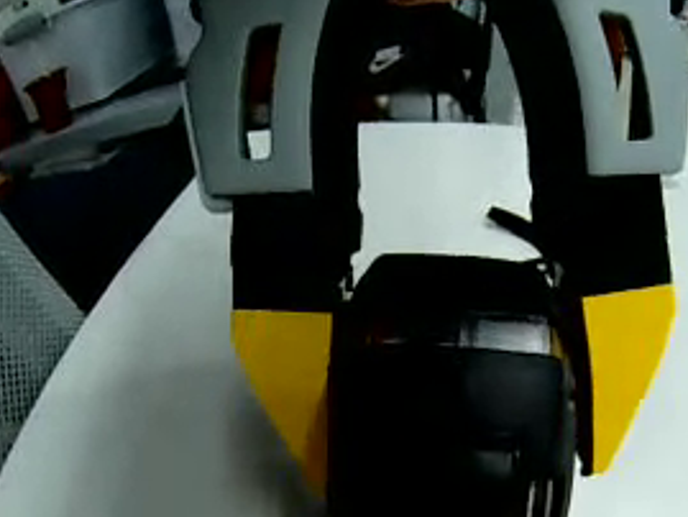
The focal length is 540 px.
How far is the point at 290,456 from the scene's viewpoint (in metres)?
0.175

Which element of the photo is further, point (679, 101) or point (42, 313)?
point (42, 313)

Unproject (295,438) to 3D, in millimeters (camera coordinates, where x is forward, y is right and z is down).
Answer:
(114, -11, 39)

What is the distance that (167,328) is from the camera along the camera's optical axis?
0.796ft

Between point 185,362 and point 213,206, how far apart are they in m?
0.129

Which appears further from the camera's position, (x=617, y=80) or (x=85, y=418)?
(x=85, y=418)

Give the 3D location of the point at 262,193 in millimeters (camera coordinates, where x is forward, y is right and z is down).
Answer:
(107, -16, -13)

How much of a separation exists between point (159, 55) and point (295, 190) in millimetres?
1331

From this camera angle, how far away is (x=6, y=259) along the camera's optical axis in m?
0.255

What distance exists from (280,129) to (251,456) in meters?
0.117

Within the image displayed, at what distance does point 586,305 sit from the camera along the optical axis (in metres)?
0.101

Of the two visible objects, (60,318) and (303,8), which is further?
(60,318)

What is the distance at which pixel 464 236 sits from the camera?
30.1 cm

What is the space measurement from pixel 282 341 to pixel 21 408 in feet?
0.697

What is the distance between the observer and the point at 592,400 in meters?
0.102

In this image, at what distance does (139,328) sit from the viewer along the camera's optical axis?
0.805 feet

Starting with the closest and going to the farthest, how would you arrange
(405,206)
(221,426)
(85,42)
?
(221,426) < (405,206) < (85,42)

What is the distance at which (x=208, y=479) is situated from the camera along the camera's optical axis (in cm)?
16.6

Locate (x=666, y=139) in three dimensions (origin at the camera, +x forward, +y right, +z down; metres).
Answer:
(0.091, 0.059, -0.028)

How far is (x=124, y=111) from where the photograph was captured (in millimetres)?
983

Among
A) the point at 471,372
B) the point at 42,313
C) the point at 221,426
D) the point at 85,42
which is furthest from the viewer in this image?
the point at 85,42

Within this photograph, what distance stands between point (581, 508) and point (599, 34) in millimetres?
135

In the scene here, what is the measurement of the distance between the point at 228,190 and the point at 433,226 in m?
0.220
